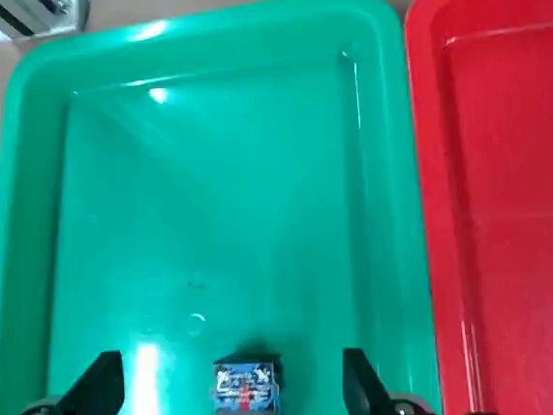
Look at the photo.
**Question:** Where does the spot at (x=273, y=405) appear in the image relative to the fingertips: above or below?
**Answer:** below

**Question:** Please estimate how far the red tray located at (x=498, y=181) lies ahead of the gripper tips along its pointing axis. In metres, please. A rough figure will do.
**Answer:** 0.06

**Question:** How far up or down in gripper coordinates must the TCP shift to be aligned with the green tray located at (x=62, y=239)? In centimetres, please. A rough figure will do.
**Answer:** up: 3

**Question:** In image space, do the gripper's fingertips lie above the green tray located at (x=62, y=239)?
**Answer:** no

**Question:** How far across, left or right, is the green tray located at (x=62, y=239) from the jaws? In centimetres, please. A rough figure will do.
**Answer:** left: 13

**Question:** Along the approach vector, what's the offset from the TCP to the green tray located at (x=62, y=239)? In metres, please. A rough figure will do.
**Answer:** 0.11

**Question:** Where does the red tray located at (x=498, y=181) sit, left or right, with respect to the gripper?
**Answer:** right

